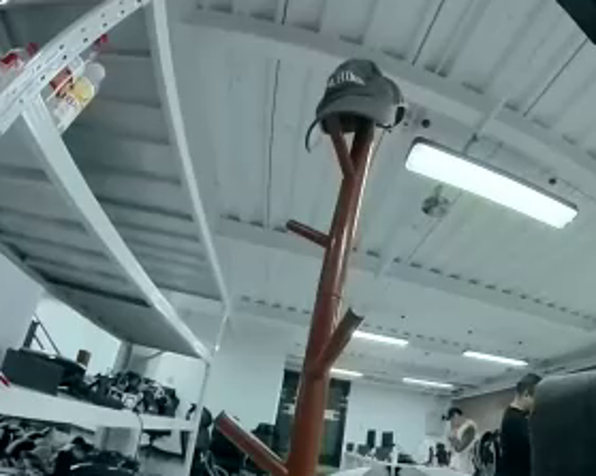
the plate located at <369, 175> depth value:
No plate in this image
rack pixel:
<323, 346>
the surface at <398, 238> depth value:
2.7 metres
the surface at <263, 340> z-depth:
5.6 metres
